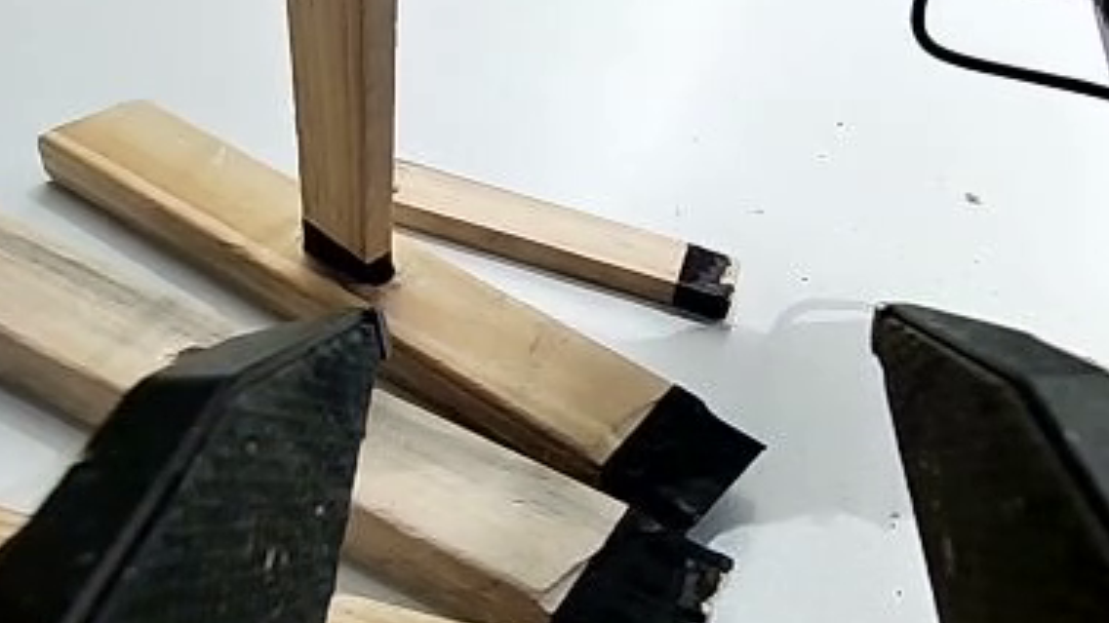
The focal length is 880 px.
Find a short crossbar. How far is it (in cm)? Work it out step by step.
Location: (343, 54)
Opposite edges: (291, 55), (396, 55)
Span in pixels = 396 - 291 = 105 px
Real span ≈ 2.6 cm
Depth = focal length × real span / span in pixels = 880 × 2.6 / 105 = 21.8 cm
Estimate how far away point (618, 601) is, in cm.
19.4
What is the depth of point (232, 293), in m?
0.262
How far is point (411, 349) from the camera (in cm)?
24.0
